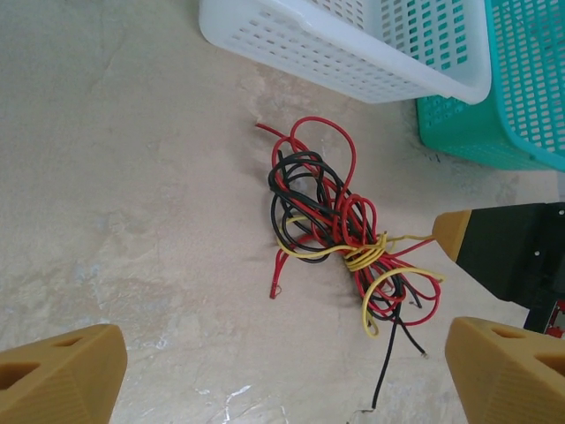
With respect to the gripper tips, the lateral displacement of the teal basket seen at column 470, row 132 is 18.8 centimeters to the right.
The lateral move that lines the hand up with the white basket seen at column 373, row 50 is 5.7 centimeters to the right.
The white basket seen at column 373, row 50 lies at roughly 21.4 centimeters from the camera.
In my own camera frame, to point at the white basket seen at column 373, row 50 I have to go up.
Along where the gripper points, the separation between its tips and the teal basket seen at column 470, row 132 is 27.1 centimeters.
